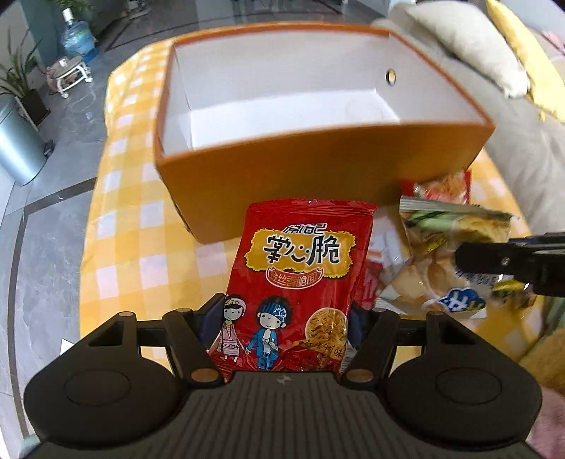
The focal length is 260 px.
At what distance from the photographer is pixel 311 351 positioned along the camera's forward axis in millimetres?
115

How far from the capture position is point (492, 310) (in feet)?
0.70

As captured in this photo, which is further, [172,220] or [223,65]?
[223,65]

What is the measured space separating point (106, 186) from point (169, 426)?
0.31m

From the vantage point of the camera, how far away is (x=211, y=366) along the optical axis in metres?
0.06

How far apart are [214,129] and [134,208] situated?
0.454ft

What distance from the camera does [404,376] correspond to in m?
0.06

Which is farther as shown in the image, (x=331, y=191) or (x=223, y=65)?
(x=223, y=65)

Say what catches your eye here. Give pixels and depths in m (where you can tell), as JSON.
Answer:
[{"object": "yellow checked tablecloth", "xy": [134, 247], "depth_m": 0.230}, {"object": "red noodle-snack packet", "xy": [300, 261], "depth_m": 0.138}, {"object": "orange box", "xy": [282, 173], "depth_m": 0.175}, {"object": "metal bin", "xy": [17, 148]}]

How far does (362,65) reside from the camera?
314 mm

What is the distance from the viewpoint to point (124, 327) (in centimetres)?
7.7

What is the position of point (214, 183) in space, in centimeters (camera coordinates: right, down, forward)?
(-4.5, -3.4, 16.5)

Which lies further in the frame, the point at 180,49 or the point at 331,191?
the point at 180,49

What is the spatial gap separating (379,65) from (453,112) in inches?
6.09

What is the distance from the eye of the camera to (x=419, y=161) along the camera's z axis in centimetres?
20.0

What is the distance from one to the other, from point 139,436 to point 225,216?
0.18 m

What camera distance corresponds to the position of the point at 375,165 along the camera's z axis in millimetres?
191

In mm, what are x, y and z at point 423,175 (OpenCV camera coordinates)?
(134, -58, 222)
